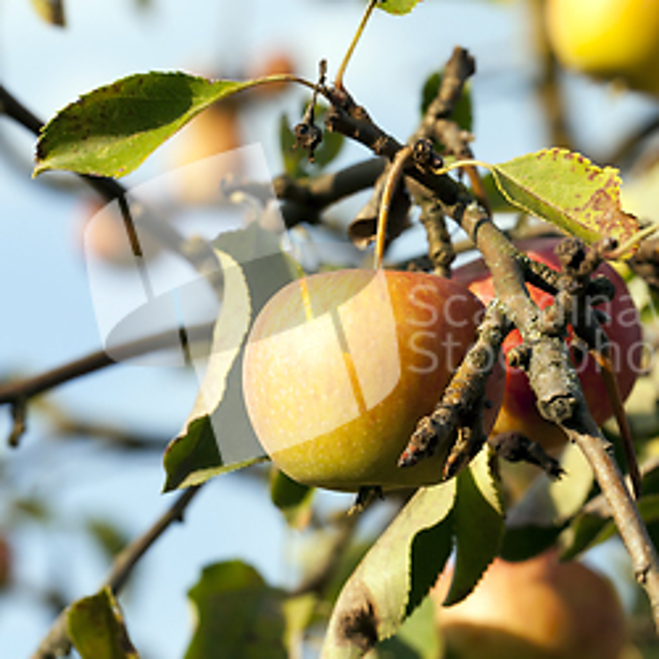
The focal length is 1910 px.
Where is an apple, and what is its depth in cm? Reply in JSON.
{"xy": [357, 372], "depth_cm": 48.9}
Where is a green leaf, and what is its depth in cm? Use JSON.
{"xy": [222, 372], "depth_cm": 53.4}
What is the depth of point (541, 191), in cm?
49.4
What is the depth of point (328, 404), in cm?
49.2
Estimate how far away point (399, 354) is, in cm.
48.8
